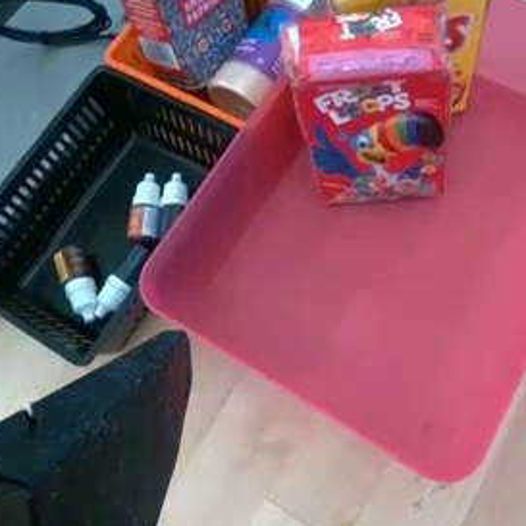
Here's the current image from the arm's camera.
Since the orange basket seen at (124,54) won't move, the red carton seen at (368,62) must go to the left in the image to meet it.
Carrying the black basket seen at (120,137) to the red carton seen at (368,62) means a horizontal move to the right in the frame.
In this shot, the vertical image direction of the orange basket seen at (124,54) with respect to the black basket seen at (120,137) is up.
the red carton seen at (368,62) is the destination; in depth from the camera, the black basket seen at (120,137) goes closer
